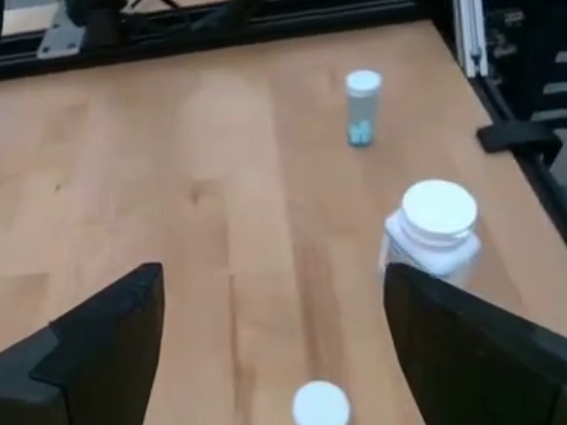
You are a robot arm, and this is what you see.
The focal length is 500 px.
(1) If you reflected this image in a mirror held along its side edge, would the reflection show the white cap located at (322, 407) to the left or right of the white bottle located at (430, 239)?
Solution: right
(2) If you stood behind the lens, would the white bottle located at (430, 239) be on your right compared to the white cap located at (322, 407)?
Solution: yes
